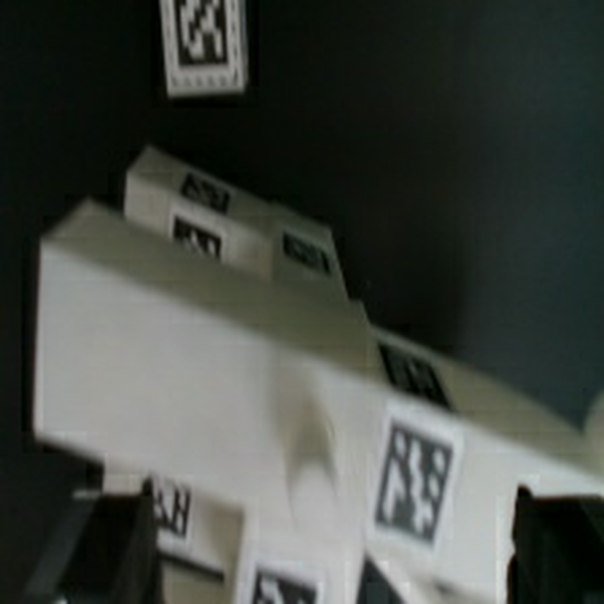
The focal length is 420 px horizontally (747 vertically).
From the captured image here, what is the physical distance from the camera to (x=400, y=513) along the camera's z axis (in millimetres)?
130

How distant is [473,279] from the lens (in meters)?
0.227

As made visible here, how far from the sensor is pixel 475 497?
0.131m

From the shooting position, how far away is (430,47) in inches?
8.04

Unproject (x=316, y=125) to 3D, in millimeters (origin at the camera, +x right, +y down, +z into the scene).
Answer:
(5, -47, 207)

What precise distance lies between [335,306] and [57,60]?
0.145 m

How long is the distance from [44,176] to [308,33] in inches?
5.14

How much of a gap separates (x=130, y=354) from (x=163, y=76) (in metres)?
0.108

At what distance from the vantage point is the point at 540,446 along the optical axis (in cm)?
13.4

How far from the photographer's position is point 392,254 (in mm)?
222

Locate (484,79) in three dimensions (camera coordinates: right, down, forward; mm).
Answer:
(87, -60, 209)

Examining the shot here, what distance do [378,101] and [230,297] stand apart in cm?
11.3

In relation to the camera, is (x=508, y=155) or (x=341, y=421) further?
(x=508, y=155)

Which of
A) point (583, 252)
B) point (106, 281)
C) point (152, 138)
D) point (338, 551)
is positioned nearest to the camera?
point (106, 281)

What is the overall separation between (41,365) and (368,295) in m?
0.152

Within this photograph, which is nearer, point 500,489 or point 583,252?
point 500,489

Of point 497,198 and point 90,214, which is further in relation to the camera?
point 497,198

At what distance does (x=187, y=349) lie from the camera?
0.116 metres

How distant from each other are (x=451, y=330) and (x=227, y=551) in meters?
0.134

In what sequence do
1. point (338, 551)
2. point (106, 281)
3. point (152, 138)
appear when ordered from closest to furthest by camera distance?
point (106, 281) < point (338, 551) < point (152, 138)

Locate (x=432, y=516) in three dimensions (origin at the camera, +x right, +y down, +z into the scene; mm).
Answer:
(39, 38, 131)

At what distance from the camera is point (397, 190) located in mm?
216

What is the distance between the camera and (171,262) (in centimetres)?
12.7
